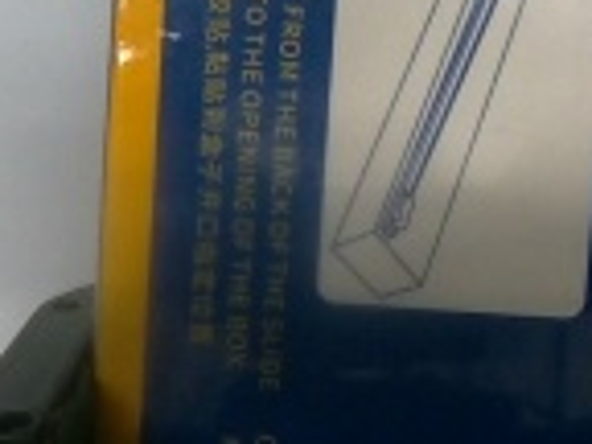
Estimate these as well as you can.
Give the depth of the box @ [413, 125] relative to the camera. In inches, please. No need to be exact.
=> Its depth is about 3 in.
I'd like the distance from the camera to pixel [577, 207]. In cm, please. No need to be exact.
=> Close to 8 cm.
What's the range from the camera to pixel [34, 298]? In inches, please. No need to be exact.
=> 5 in from the camera.
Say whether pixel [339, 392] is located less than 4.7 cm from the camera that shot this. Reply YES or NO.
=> NO
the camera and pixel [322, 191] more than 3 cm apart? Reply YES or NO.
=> YES
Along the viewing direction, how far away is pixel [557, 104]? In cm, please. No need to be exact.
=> 8 cm.
